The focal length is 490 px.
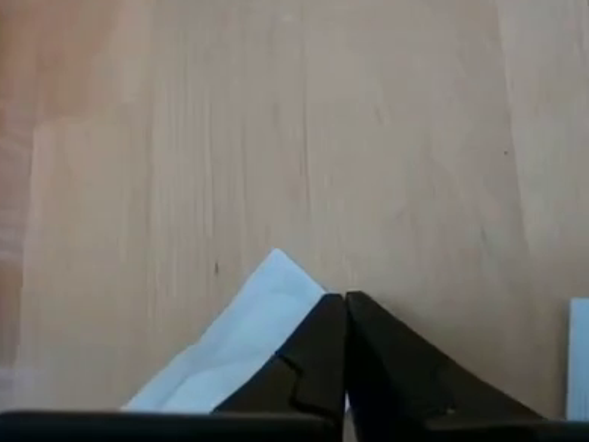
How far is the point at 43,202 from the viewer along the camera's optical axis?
0.427 ft

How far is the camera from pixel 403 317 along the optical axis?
0.307 ft

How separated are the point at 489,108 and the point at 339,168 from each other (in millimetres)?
31

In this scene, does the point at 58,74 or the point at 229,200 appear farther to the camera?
the point at 58,74

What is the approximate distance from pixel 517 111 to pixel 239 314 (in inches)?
2.68

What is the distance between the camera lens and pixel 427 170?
9.6 cm

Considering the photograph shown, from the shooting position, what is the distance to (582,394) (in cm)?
8.1

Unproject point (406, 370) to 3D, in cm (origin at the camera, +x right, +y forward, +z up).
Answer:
(1.6, 7.0, -2.2)

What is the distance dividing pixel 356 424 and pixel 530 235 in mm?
46

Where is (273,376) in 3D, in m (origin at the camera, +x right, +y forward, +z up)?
(-0.003, 0.067, -0.022)

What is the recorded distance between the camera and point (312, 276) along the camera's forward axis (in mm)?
101

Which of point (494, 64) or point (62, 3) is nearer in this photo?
point (494, 64)

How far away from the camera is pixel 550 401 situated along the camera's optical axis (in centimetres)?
8.4

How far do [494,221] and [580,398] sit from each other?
0.109ft

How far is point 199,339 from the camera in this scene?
0.107 m

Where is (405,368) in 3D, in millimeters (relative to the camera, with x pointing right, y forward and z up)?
(16, 71, -21)

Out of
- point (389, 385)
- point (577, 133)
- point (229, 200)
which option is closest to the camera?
point (389, 385)

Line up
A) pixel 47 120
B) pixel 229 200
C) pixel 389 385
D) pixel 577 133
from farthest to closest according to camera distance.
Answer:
1. pixel 47 120
2. pixel 229 200
3. pixel 577 133
4. pixel 389 385

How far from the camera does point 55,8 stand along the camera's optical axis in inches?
5.52

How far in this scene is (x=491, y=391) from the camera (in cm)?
6.4

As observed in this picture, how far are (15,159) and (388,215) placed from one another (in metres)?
0.106

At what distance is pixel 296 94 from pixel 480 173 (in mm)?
42

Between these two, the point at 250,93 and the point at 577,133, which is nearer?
the point at 577,133
